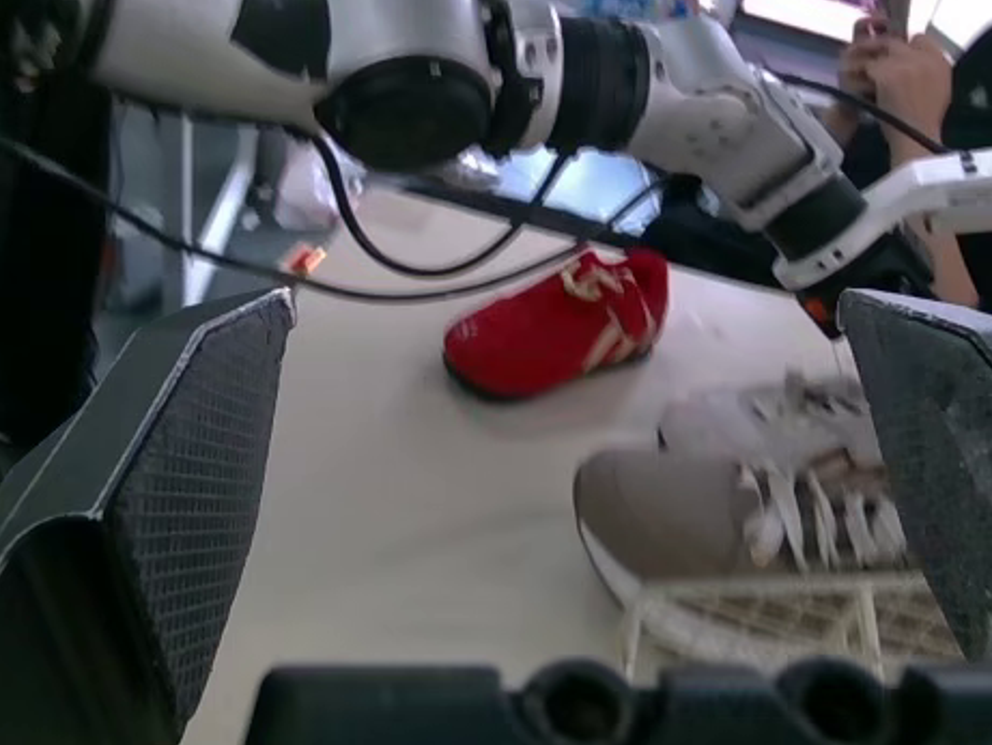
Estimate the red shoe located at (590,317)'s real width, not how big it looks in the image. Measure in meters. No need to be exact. About 0.07 meters
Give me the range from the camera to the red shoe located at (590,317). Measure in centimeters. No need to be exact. About 52 centimeters
